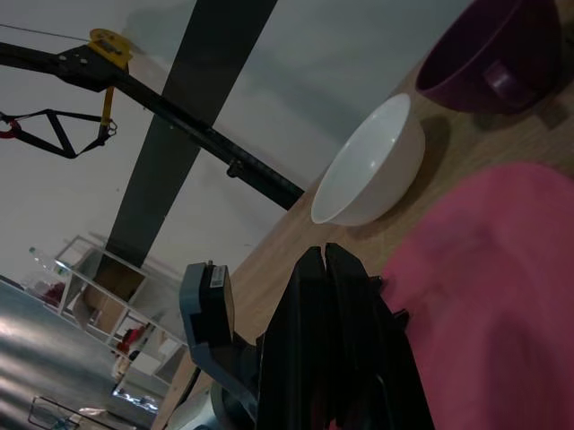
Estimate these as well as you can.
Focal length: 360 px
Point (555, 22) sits 8 inches from the camera.
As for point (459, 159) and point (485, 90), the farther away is point (459, 159).
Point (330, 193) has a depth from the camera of 16 inches.
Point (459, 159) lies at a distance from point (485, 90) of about 3 inches.
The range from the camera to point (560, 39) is 9 inches.
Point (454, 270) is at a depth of 8 inches.
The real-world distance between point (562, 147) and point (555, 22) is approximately 3 inches.
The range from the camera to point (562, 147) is 8 inches.
